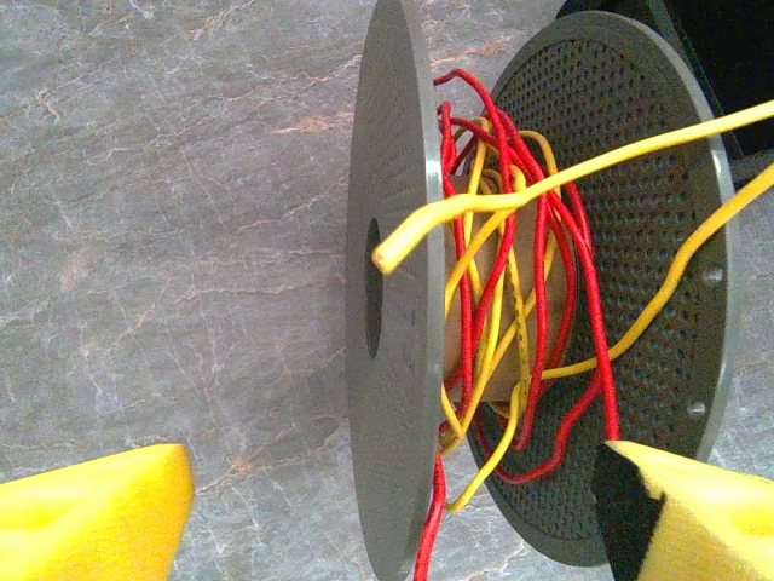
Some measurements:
**Question:** Please report the up or down distance, in the wrist camera image, between the gripper's pointing line and the spool at (x=598, y=84).
**Answer:** On the wrist cam picture, the spool at (x=598, y=84) is away from where the fingers aim, vertically, by 2.6 inches up.

**Question:** Operator question: is the spool at (x=598, y=84) on the right of the gripper?
**Answer:** yes

**Question:** Still short of the spool at (x=598, y=84) after the jaws advance 8 inches straight ahead?
**Answer:** no

